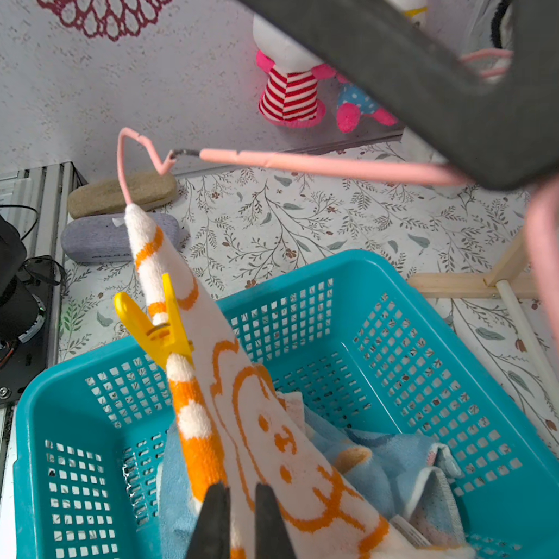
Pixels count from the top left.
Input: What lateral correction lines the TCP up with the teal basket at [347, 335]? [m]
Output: 0.120 m right.
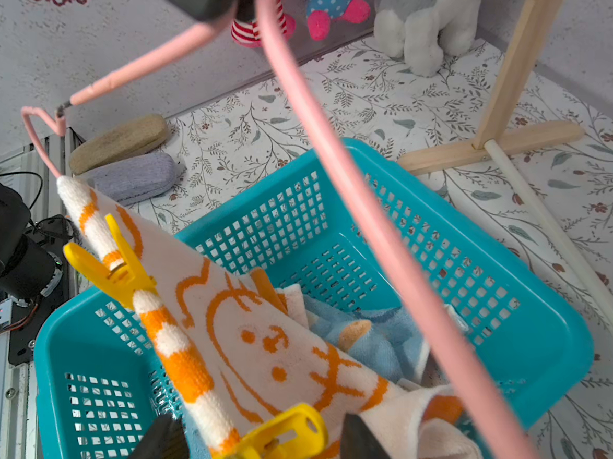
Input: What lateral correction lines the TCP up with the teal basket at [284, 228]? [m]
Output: 0.026 m right.
